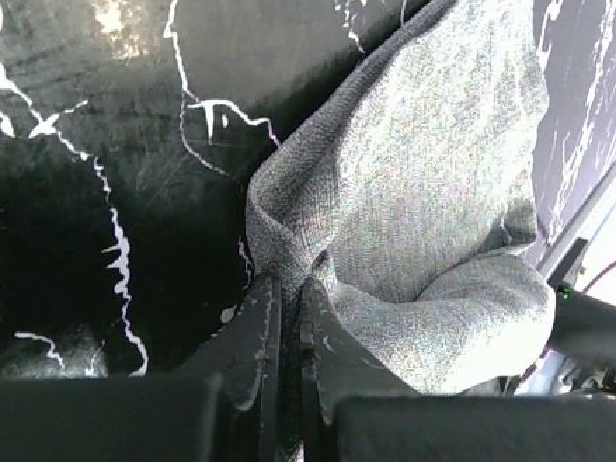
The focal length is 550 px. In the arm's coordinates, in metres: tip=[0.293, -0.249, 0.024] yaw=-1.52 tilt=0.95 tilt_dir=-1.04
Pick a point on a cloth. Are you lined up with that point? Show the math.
Cloth: pixel (394, 198)
Where the gripper would land, going straight down: (295, 288)
Gap right in the picture: about 0.071 m
Gap up in the picture: about -0.002 m
Picture right, in the arm's axes = (cos(yaw), sin(yaw)) = (cos(-1.52), sin(-1.52)) = (0.051, -0.999)
Picture up, in the arm's axes = (-sin(yaw), cos(yaw)) = (0.999, 0.051)
Move = gap right * picture right + gap up * picture up = 0.071 * (0.051, -0.999) + (-0.002) * (0.999, 0.051) = (0.002, -0.071) m
Goal = tip + move = (0.293, -0.249) + (0.002, -0.071) = (0.295, -0.320) m
Length of the move = sqrt(0.002^2 + (-0.071)^2) = 0.071 m
Lined up (within 0.02 m)? 0.071 >= 0.02, so no
